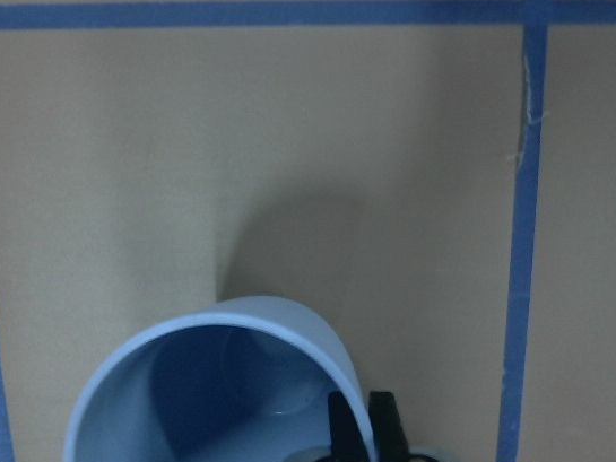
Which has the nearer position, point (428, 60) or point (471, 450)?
point (428, 60)

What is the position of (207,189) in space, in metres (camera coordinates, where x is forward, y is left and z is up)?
(0.228, 0.043, 0.018)

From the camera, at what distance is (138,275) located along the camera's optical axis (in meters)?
0.24

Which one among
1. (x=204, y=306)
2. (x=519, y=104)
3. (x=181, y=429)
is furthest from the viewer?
(x=204, y=306)

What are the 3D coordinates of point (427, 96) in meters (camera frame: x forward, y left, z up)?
(0.218, -0.050, 0.056)

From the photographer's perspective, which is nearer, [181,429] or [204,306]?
[181,429]

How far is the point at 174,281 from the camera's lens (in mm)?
236

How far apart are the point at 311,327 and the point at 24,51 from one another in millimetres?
164

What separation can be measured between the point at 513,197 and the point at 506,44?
6.3 cm

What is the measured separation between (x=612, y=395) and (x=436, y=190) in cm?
13.0

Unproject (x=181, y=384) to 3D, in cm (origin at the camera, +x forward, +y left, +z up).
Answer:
(20.4, 4.9, -6.0)

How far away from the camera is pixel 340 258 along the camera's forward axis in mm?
232

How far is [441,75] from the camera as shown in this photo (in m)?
0.22

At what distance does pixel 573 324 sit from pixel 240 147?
16.9 cm

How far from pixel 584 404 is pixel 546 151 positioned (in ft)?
0.40

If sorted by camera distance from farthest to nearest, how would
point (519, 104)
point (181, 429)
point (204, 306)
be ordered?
point (204, 306)
point (519, 104)
point (181, 429)

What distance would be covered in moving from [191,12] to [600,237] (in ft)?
0.65

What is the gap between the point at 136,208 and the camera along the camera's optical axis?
0.23m

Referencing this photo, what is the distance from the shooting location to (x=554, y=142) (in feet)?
0.72

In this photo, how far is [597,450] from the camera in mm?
247

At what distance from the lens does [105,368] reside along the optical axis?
0.15 metres

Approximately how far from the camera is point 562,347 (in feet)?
0.78
